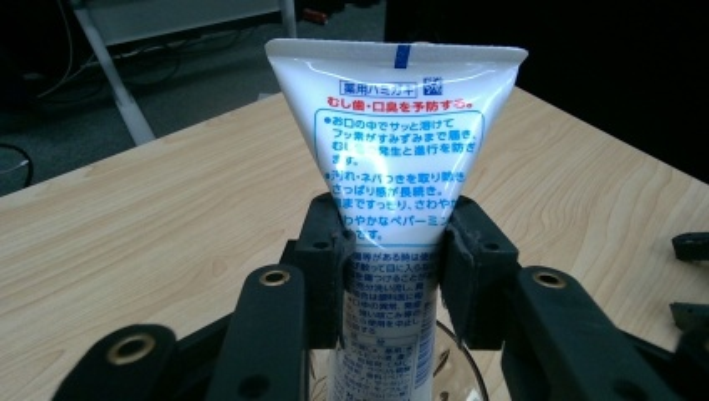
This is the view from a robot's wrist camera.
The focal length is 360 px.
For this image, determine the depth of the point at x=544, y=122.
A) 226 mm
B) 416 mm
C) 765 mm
B)

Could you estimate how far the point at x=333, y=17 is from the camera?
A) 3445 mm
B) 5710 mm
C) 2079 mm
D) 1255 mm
C)

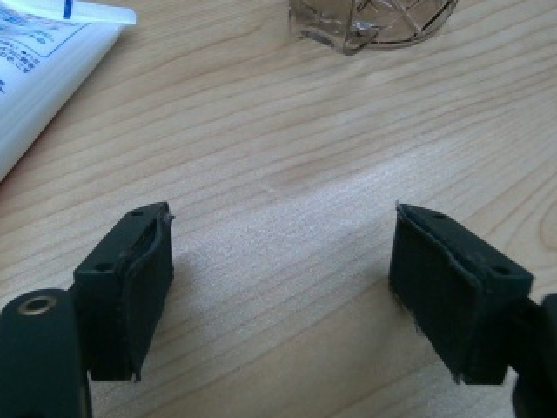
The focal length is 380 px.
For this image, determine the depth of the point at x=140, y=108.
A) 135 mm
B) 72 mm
A)

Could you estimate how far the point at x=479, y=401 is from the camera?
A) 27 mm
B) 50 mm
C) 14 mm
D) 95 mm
D)

